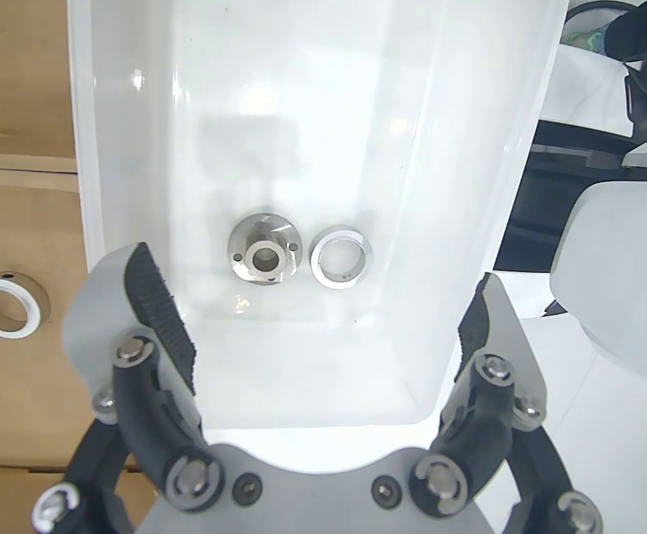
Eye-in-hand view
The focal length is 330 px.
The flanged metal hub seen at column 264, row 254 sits 24 centimeters from the camera.
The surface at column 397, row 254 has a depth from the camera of 28 centimeters.
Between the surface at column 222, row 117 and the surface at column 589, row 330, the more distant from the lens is the surface at column 589, row 330.
